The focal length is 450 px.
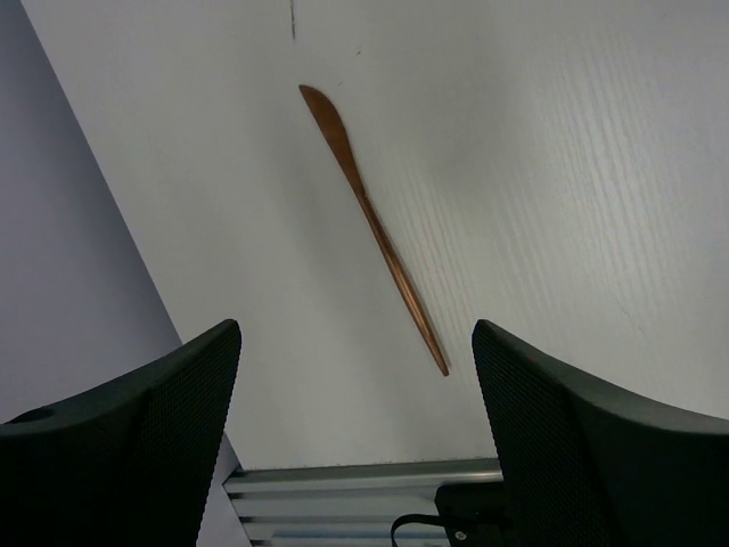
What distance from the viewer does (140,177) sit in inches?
13.50

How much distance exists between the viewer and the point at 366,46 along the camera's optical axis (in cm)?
25.8

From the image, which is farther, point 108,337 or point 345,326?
point 108,337

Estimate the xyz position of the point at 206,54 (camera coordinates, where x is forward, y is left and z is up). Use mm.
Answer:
(291, 104, 146)

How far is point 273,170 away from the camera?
30.4 centimetres

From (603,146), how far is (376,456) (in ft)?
0.90

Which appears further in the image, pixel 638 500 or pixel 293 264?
pixel 293 264

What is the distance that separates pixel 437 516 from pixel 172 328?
0.935 feet

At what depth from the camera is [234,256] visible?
33.9 centimetres

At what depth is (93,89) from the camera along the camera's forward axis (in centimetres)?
33.0

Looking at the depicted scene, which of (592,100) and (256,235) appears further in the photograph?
(256,235)

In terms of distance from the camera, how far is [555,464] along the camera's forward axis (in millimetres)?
87

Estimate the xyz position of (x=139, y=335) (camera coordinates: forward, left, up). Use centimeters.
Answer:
(38.8, 19.7, -5.2)

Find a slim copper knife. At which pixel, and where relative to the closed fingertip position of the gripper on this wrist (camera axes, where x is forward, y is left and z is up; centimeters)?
[376, 228], offset (14.1, -1.0, 4.9)

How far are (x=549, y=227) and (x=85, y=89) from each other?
344mm

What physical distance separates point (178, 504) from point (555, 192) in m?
0.23

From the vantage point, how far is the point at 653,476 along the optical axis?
0.06 meters

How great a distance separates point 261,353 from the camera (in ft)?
1.19
